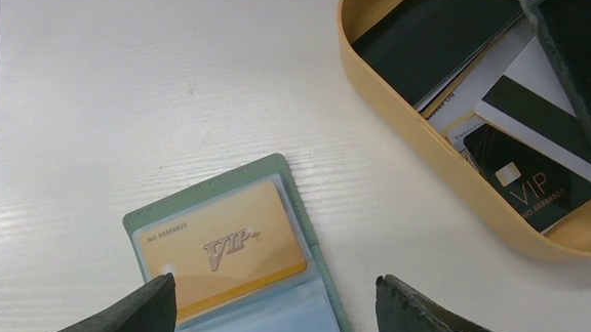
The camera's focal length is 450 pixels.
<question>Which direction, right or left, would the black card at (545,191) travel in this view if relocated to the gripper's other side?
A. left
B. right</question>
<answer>A. left</answer>
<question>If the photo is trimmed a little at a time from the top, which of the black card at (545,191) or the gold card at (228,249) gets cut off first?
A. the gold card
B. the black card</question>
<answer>B. the black card</answer>
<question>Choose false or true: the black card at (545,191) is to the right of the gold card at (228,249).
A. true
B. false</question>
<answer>A. true</answer>
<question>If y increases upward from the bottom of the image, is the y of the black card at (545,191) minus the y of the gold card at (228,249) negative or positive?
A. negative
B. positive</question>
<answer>B. positive</answer>
